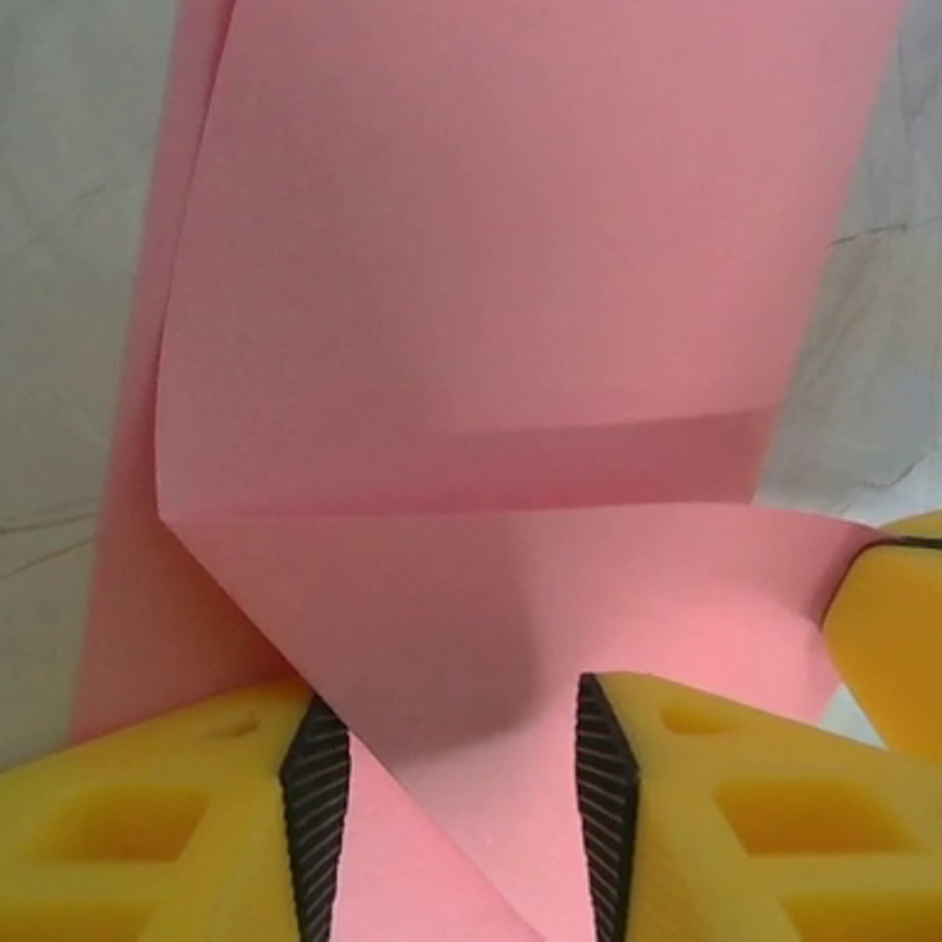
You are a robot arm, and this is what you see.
Prompt: Distance from the end of the fingers to the pink sheet at (x=532, y=38), please.
Response: 0.064 m

